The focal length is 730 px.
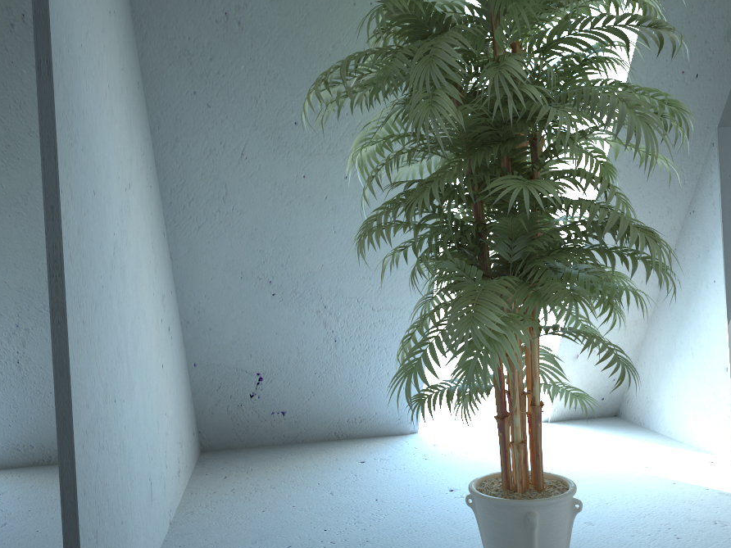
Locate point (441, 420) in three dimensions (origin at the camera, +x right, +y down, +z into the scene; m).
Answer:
(0.41, 0.80, 3.97)

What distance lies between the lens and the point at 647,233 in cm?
164

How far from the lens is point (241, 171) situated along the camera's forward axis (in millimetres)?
2773

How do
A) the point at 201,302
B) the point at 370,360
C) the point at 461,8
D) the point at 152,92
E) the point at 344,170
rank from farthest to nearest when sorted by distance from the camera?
the point at 370,360
the point at 201,302
the point at 344,170
the point at 152,92
the point at 461,8

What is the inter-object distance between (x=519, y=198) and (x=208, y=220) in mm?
1455

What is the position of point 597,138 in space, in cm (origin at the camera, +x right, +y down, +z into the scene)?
(63, -37, 197)

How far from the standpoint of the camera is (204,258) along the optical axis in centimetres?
298

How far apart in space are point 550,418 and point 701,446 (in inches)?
33.5

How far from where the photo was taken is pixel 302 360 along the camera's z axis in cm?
340

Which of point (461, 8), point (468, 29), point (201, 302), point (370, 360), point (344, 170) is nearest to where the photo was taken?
point (468, 29)

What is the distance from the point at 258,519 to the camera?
8.45 feet

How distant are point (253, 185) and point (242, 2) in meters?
0.69

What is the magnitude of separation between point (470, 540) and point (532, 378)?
67 cm

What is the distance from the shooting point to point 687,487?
2.66m

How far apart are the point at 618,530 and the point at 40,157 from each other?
6.43ft

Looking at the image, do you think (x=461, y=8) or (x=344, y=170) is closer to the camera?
(x=461, y=8)

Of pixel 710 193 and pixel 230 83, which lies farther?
pixel 710 193

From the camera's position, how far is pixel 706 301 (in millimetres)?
3068

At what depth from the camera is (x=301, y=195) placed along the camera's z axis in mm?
2870

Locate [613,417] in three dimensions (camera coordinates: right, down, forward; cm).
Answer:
(134, 78, 392)

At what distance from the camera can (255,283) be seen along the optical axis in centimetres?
310

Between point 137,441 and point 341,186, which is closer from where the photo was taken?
point 137,441

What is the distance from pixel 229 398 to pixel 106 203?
1798 millimetres
